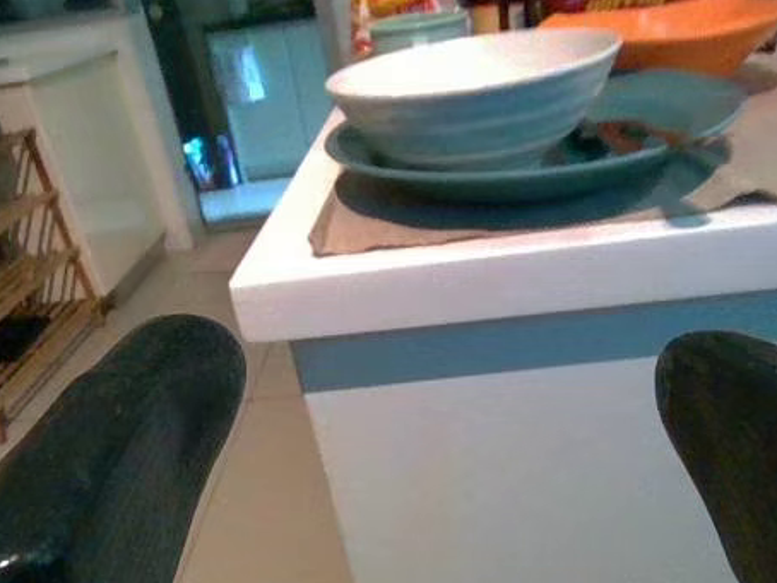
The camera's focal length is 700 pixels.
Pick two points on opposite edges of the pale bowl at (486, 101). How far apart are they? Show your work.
Actual span ≈ 12.6 cm
Edges: (345, 118), (603, 88)
Apparent span = sqrt((603 - 345)^2 + (118 - 88)^2) = 260 px
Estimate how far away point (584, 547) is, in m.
0.406
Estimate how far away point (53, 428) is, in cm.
6.9
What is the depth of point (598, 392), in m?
0.349
